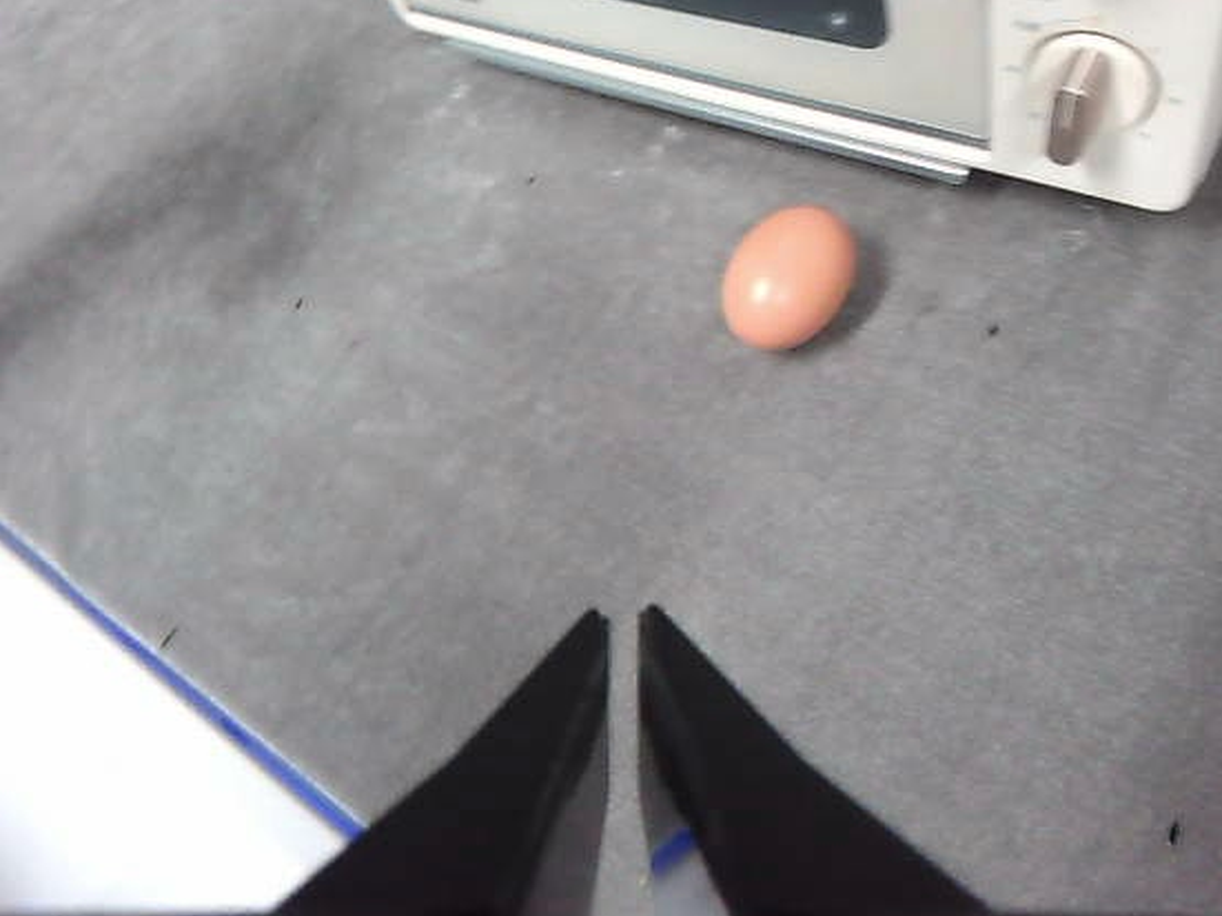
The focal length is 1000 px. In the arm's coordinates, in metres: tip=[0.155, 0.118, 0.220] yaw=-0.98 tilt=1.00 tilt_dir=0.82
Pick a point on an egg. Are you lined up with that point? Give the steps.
Egg: pixel (790, 269)
Spot straight below the gripper: (853, 883)
Gap right in the image ≈ 0.007 m, after correcting for the viewing angle (in raw pixels, the point is left of the landing spot)
Gap up in the image ≈ 0.188 m
Image right, in the arm's axes = (cos(yaw), sin(yaw)) = (cos(-0.98), sin(-0.98)) = (0.557, -0.830)
Image up, in the arm's axes = (-sin(yaw), cos(yaw)) = (0.830, 0.557)
Move = gap right × image right + gap up × image up = 0.007 × (0.557, -0.830) + 0.188 × (0.830, 0.557) = (0.160, 0.099) m
Goal = tip + move = (0.155, 0.118) + (0.160, 0.099) = (0.315, 0.217) m
Length of the move = √(0.160² + 0.099²) = 0.188 m
Lined up (within 0.02 m)? 0.188 ≥ 0.02, so no
